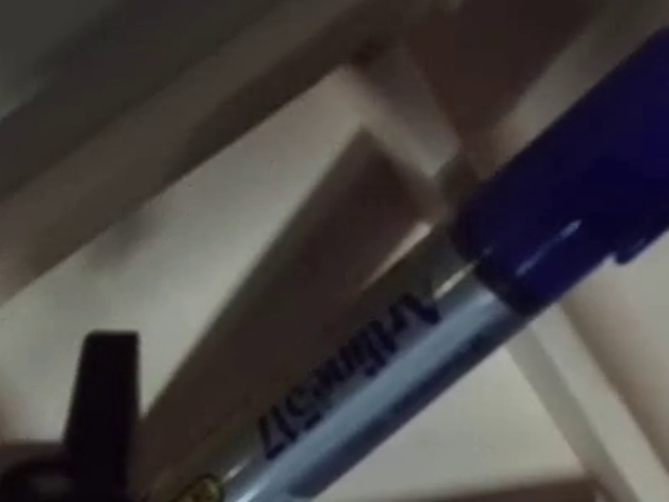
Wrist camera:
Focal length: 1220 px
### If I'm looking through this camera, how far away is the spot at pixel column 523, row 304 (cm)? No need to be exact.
~17 cm.

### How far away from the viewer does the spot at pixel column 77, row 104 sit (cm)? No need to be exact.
~18 cm.

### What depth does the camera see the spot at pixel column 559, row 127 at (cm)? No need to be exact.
~16 cm.

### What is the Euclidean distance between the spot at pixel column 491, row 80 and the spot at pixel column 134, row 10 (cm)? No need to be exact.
~6 cm.

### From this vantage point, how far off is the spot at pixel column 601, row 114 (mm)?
~159 mm.

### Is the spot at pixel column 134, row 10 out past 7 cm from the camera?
Yes.

